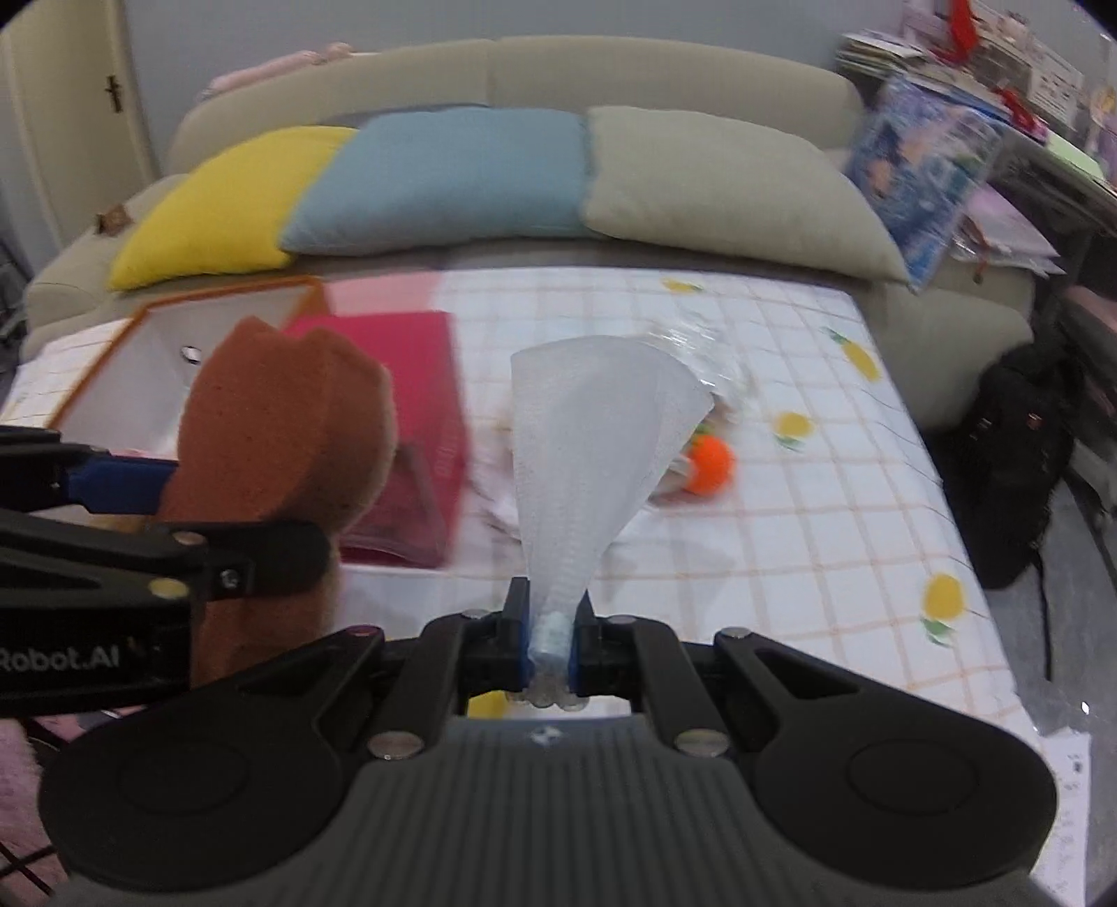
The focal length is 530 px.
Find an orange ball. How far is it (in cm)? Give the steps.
Location: (711, 458)
Endpoints: (708, 494), (712, 434)
Apparent size = sqrt((712 - 708)^2 + (494 - 434)^2) = 60 px
Physical size: about 4.1 cm
Distance from the camera = focal length * physical size / apparent size = 530 * 4.1 / 60 = 36.2 cm
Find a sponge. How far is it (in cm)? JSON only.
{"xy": [288, 423], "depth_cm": 12.3}
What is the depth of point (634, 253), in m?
0.623
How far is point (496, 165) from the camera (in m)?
0.596
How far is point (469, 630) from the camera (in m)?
0.097
